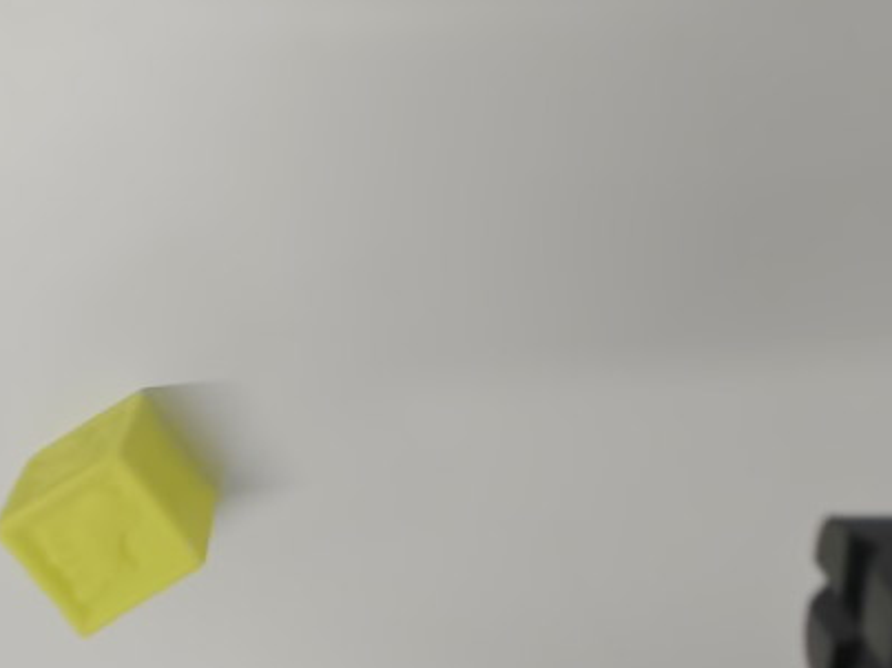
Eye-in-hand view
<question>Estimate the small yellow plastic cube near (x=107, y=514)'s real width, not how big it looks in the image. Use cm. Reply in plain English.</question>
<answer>Edge to edge, the small yellow plastic cube near (x=107, y=514) spans 7.8 cm.</answer>
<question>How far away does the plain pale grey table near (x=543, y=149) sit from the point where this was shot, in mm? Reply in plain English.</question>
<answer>The plain pale grey table near (x=543, y=149) lies at roughly 420 mm from the camera.</answer>
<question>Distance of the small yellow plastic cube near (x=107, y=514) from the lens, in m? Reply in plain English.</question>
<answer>The small yellow plastic cube near (x=107, y=514) lies at roughly 0.399 m from the camera.</answer>
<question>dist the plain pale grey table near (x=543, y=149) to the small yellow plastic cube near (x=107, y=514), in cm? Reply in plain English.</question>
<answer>The real-world distance between the plain pale grey table near (x=543, y=149) and the small yellow plastic cube near (x=107, y=514) is approximately 20.7 cm.</answer>
